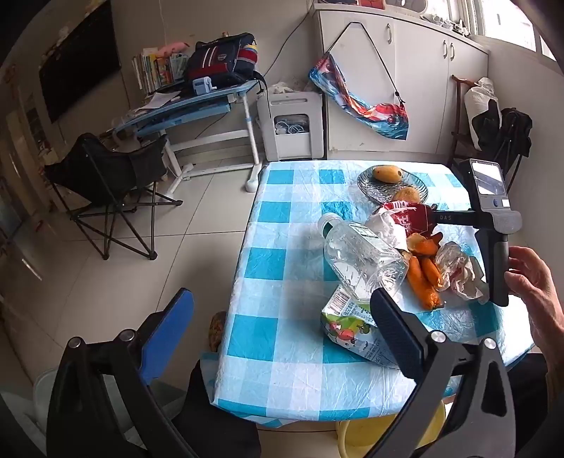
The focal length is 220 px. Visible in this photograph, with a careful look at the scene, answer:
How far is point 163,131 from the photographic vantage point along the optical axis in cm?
116.0

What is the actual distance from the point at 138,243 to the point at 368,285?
46.18 inches

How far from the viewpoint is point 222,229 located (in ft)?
3.326

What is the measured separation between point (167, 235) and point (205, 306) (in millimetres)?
497

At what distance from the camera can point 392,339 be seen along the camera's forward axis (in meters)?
0.080

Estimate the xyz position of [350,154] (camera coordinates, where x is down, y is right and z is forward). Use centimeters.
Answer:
(-45.4, 42.8, 123.9)

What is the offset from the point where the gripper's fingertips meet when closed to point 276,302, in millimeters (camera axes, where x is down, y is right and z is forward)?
(59, -4, 135)

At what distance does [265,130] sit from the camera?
3.786 ft

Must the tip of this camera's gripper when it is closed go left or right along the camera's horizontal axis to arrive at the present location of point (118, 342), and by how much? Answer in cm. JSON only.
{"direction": "left", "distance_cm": 6.1}

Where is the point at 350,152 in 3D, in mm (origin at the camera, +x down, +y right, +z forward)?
(-466, 430, 1234)

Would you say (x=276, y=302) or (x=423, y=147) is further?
(x=423, y=147)

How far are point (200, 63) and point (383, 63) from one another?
923mm

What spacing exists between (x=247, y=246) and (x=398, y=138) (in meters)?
1.180

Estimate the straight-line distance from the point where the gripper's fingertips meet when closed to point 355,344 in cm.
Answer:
12.9

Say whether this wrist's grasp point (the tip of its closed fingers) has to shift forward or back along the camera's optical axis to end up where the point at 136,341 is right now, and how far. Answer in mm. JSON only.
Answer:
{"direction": "back", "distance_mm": 70}

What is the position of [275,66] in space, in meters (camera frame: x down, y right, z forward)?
(-0.986, -0.033, 1.052)

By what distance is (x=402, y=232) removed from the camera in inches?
10.43

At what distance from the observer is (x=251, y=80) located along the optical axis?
843 millimetres

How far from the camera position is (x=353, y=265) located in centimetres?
23.6

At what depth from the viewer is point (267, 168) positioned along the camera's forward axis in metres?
0.496

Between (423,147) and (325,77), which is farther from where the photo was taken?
(423,147)

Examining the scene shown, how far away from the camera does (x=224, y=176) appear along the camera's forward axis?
1356mm

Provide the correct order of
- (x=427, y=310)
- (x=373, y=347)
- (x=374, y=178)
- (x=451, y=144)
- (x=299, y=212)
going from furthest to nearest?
(x=451, y=144) → (x=374, y=178) → (x=299, y=212) → (x=427, y=310) → (x=373, y=347)

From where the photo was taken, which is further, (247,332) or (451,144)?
(451,144)

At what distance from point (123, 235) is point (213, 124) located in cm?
91.7

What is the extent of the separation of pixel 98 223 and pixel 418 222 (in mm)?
1807

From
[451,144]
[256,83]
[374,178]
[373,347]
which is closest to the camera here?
[373,347]
